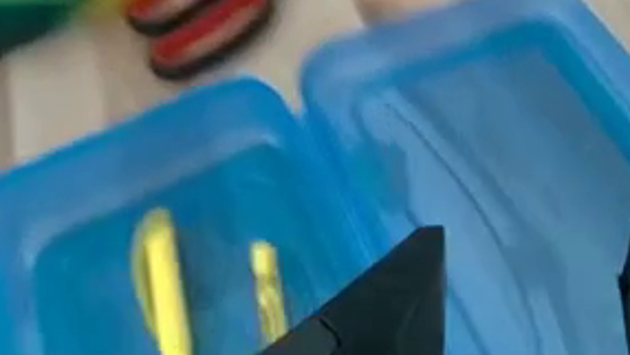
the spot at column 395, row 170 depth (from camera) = 0.31 m.
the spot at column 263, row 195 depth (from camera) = 0.32 m.
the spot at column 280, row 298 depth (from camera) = 0.29 m.
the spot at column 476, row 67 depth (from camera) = 0.33 m.
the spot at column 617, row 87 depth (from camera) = 0.30 m.
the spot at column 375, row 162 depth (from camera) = 0.32 m.
